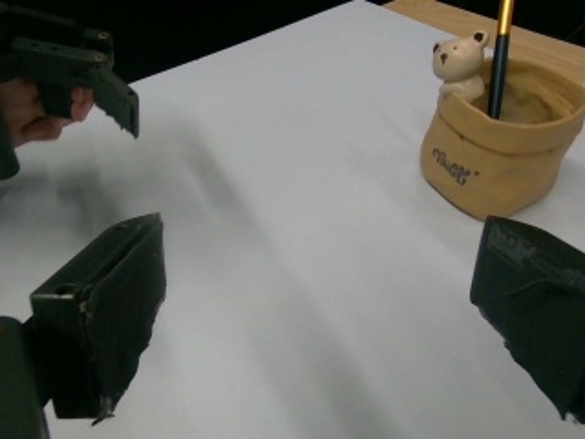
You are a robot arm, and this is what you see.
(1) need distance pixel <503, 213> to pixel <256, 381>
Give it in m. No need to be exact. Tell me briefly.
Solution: approx 0.18m
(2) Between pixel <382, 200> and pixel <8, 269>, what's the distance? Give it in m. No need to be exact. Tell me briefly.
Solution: Around 0.29m, point to point.
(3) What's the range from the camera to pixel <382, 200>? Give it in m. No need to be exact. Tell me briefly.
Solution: It's 0.29m away.
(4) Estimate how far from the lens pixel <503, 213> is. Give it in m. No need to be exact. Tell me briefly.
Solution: I'd say 0.25m.
